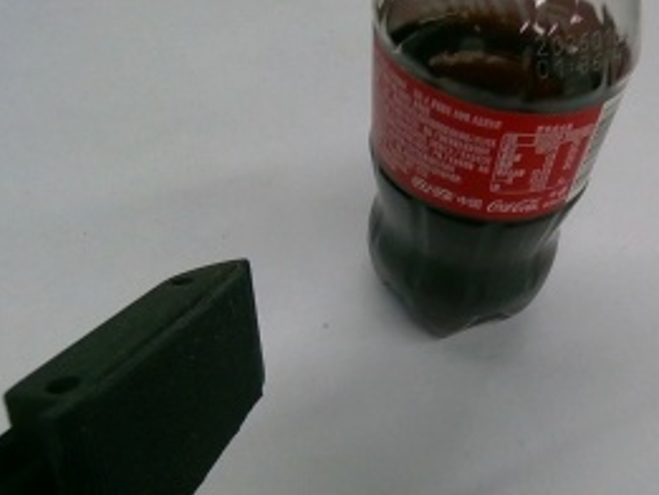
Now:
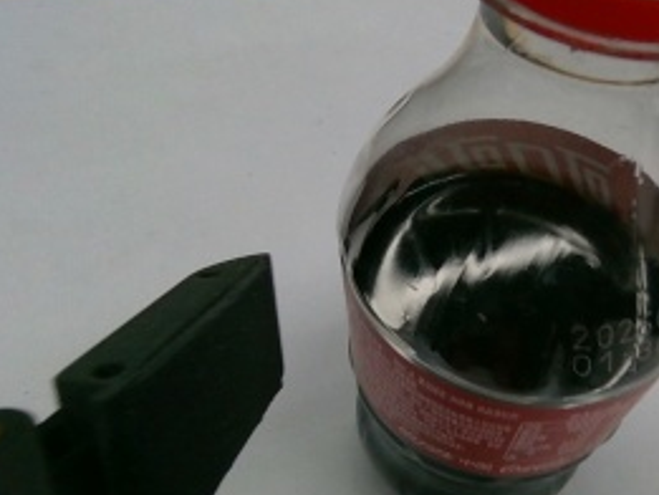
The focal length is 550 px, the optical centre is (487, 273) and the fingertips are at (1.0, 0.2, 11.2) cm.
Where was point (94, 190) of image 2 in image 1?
[126, 87]
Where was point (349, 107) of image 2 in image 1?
[349, 31]
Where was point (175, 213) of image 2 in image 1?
[199, 108]
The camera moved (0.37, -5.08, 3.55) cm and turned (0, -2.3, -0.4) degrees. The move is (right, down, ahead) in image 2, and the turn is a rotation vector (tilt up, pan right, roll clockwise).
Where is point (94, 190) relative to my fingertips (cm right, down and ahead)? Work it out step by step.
In image 1: (126, 87)
Lens distortion: small
Corrected for the turn = (126, 87) rotated by (0, 2.3, 0.4) degrees = (158, 89)
Shift in y = 89 - 190 = -101 px
Pixels from centre = 89 - 273 = -184 px
Depth = (focal length * move down - pixels from centre * move ahead) / shift = (550 * (-5.08) - (-184) * 3.55) / (-101) = (-2794 - (-653.2)) / (-101) = -2140.8 / (-101) = 21.2 cm
Right of the camera: about -15.3 cm
Down from the camera: about -3.2 cm
Offset = (right, down, depth) - fingertips = (-15.3, -3.2, 21.2) - (1.0, 0.2, 11.2) = (-16.3, -3.4, 10.0) cm
Would the fingertips close on that exact spot? no
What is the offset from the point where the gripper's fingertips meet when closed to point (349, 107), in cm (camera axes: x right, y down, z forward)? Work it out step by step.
In image 1: (349, 31)
Lens distortion: small
Corrected for the turn = (349, 31) rotated by (0, 2.3, 0.4) degrees = (374, 32)
Shift in y = 32 - 107 = -75 px
Pixels from centre = 32 - 273 = -241 px
Depth = (focal length * move down - pixels from centre * move ahead) / shift = (550 * (-5.08) - (-241) * 3.55) / (-75) = (-2794 - (-855.55)) / (-75) = -1938.45 / (-75) = 25.8 cm
Right of the camera = (x - centre x) * depth / focal length = (349 - 487) * 25.8 / 550 = -6.5 cm
Down from the camera = (y - centre y) * depth / focal length = (107 - 273) * 25.8 / 550 = -7.8 cm
Offset = (right, down, depth) - fingertips = (-6.5, -7.8, 25.8) - (1.0, 0.2, 11.2) = (-7.5, -8.0, 14.6) cm
Would the fingertips close on that exact spot? no
